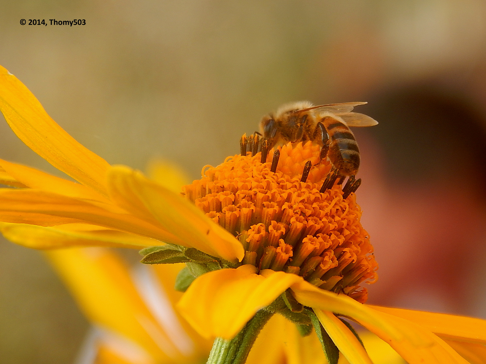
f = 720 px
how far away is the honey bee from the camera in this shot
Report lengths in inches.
approximately 3.3 inches
